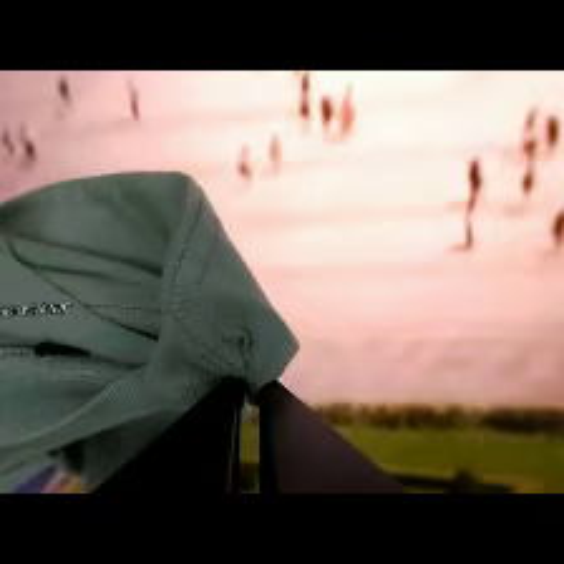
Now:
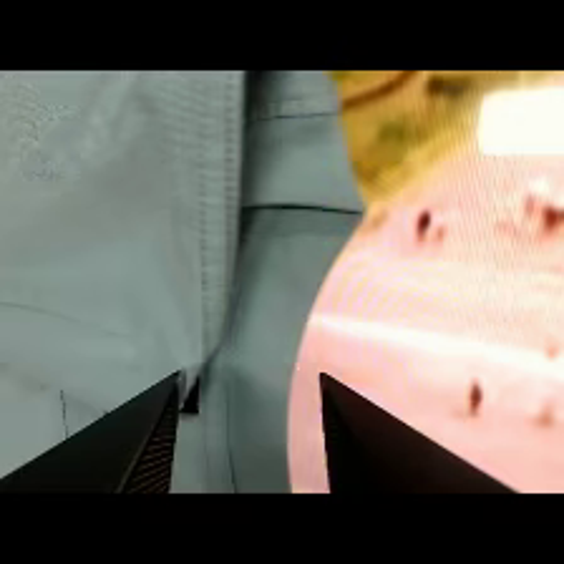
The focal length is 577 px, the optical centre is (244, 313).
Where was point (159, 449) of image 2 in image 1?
on the gripper
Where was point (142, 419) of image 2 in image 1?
on the gripper
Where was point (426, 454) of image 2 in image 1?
on the gripper
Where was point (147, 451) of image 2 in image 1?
on the gripper
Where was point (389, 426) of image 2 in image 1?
on the gripper
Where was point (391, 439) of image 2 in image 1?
on the gripper
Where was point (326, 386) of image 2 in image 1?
on the gripper
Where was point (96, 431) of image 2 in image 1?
on the gripper
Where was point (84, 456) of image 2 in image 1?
on the gripper
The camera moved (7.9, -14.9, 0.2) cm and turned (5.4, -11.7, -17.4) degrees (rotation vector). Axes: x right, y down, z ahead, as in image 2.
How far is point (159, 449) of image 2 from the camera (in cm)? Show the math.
Same point in image 1: it moves with the camera, so can't triangulate
Depth by eye: about 16.7 cm
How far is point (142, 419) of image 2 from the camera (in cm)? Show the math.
Same point in image 1: it moves with the camera, so can't triangulate
Depth by eye: about 15.6 cm
